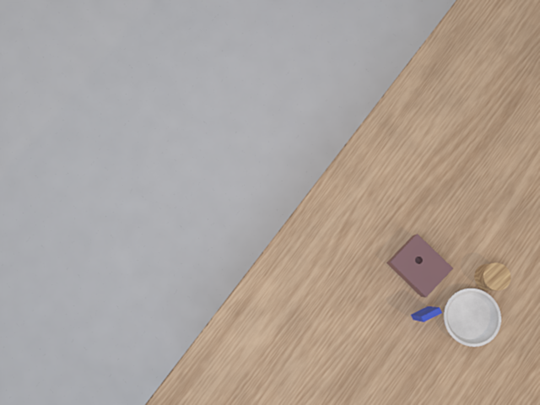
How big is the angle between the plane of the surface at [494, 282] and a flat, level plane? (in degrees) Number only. 0
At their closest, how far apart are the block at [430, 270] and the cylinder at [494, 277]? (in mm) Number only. 40
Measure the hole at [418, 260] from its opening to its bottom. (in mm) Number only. 16
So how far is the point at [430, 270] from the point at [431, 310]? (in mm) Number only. 61
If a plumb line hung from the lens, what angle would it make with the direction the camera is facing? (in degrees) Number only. 9
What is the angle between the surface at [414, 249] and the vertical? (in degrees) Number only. 90
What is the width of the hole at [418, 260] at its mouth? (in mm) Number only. 11
